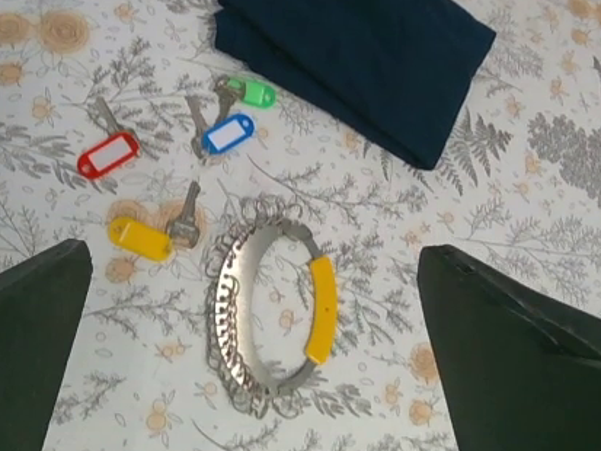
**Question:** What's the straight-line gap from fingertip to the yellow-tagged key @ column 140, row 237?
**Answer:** 11 in

